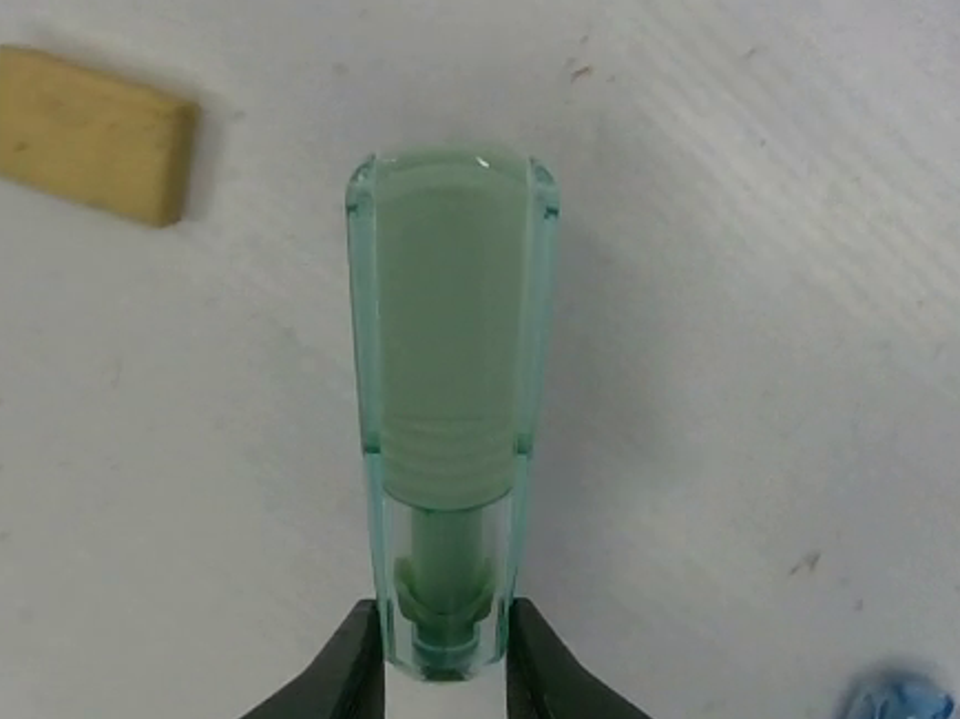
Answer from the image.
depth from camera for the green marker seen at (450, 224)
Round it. 11 cm.
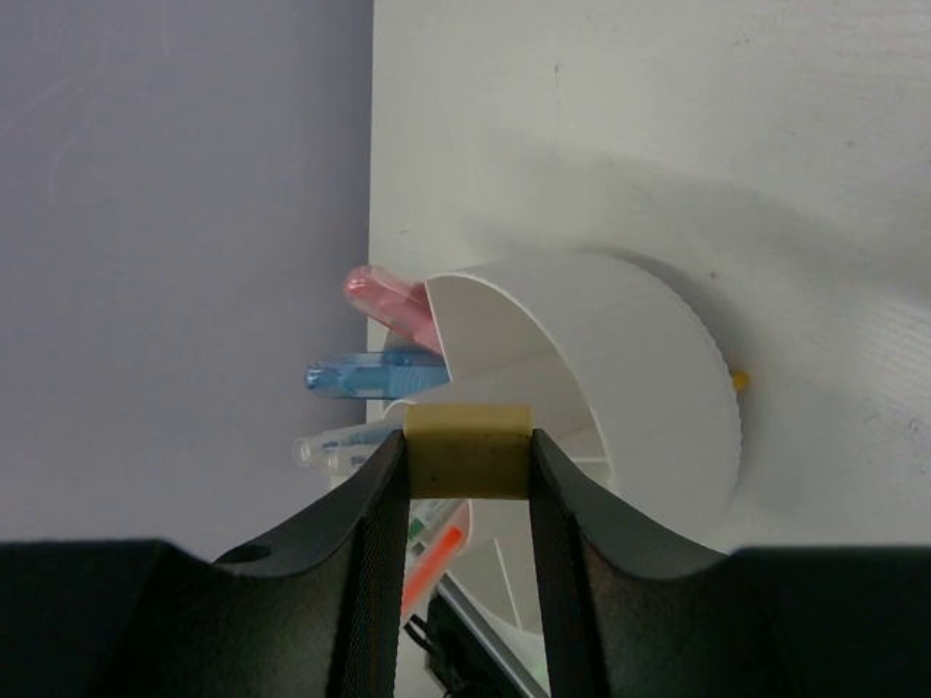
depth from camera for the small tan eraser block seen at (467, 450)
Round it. 14 cm.
